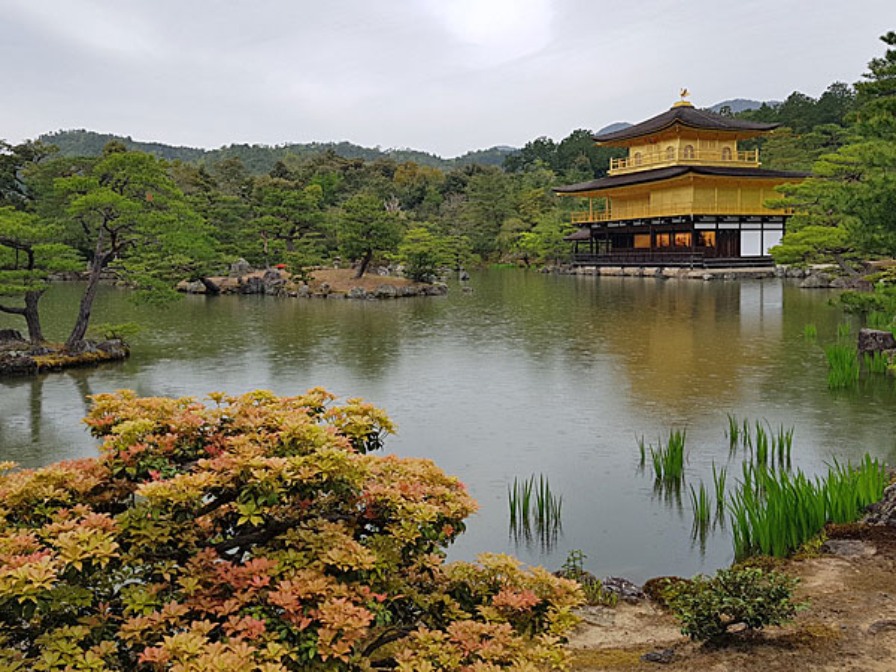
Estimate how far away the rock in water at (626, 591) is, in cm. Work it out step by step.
Edges: (603, 580), (644, 599)
True size ≈ 26.5 cm
Apparent size = √((644 - 603)² + (599 - 580)²) = 45 px
Focal length ≈ 740 px
Depth = focal length × true size / apparent size = 740 × 26.5 / 45 = 435.8 cm
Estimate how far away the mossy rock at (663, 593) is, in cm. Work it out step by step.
Edges: (644, 582), (691, 582)
True size ≈ 27.1 cm
Apparent size = 691 - 644 = 47 px
Depth = focal length × true size / apparent size = 740 × 27.1 / 47 = 426.7 cm
